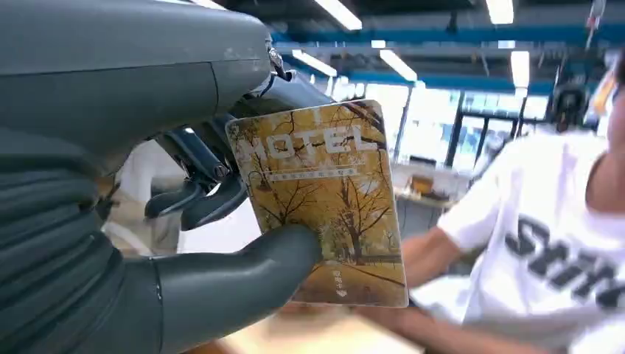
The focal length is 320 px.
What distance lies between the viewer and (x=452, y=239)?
23.31 inches

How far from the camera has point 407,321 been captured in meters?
0.511

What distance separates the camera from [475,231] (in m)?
0.579
